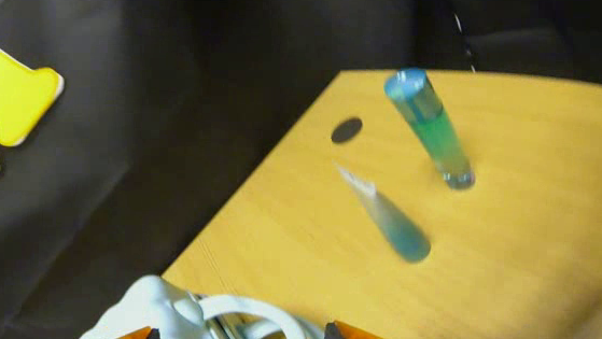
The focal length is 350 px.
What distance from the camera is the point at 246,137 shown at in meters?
0.542

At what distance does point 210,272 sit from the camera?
0.463 metres

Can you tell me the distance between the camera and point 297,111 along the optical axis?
0.579m

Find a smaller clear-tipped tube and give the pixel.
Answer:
(387, 215)

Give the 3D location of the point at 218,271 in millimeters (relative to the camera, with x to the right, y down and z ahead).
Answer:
(-115, 166, 456)

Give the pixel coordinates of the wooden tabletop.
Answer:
[579,246]

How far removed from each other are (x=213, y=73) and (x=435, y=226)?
38.8 cm

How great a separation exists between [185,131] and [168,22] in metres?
0.194

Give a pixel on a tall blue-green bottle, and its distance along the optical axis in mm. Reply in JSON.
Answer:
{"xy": [430, 128], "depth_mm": 256}

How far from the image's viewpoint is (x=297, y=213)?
1.456ft

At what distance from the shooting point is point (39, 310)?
0.414m

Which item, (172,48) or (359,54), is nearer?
(172,48)

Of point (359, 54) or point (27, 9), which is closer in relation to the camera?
point (27, 9)

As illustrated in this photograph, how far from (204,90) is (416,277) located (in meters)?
0.404

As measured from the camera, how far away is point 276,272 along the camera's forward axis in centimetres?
39.5

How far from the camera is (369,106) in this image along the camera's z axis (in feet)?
1.643

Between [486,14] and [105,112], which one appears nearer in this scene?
[105,112]

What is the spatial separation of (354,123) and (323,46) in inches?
7.44

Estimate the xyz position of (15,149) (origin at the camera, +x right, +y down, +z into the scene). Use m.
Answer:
(-0.399, -0.040, 0.358)

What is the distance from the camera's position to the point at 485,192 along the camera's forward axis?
0.297m
